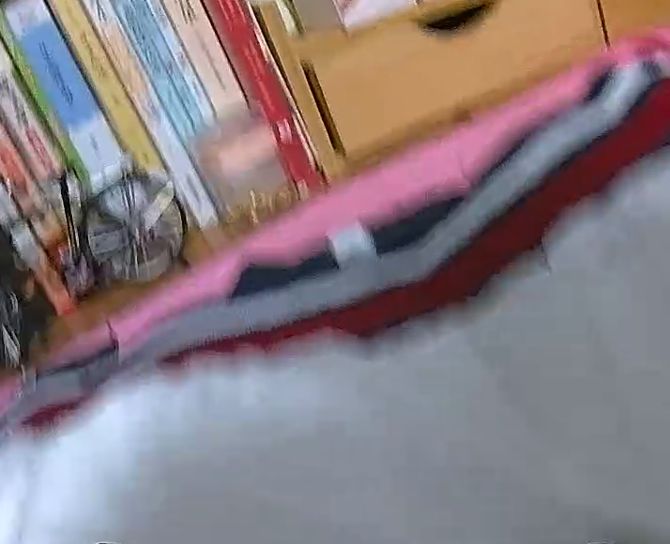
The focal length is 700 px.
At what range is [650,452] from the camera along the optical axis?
0.159 m

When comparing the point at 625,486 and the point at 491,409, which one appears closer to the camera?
the point at 625,486

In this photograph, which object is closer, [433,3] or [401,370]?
[401,370]

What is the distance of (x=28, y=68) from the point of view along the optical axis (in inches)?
16.15

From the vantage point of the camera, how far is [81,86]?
1.418 feet

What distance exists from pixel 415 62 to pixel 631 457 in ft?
1.161

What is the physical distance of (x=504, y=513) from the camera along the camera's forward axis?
0.515ft

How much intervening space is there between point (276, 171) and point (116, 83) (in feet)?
0.403

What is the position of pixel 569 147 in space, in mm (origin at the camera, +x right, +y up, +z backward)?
(85, 48, -248)

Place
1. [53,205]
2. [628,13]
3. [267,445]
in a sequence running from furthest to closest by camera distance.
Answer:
[628,13], [53,205], [267,445]

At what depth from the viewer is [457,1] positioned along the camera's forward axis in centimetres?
46.1

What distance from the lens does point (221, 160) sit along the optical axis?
1.484ft

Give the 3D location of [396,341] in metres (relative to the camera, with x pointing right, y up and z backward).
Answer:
(0.018, -0.021, -0.209)

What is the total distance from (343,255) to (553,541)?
0.146 meters

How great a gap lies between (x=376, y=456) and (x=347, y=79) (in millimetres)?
324

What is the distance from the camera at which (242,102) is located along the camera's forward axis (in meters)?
0.458

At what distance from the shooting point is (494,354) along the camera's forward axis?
7.75 inches

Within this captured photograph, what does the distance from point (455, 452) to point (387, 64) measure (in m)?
0.335

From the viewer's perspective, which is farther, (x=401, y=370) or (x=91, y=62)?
(x=91, y=62)

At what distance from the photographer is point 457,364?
19.7 cm

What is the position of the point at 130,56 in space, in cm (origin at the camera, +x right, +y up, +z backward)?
(-13.3, 14.5, -43.6)

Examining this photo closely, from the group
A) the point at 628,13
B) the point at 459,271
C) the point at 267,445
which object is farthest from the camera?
the point at 628,13

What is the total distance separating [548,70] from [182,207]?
28.2cm
